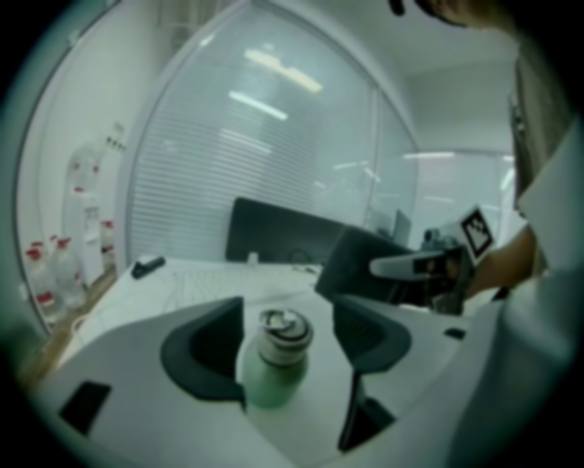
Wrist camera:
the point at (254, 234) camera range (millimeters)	512
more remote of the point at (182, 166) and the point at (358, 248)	point at (182, 166)
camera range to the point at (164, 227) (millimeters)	376
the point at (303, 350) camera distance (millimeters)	100
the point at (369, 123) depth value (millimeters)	792
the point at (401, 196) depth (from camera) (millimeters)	1227
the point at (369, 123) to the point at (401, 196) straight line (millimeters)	857
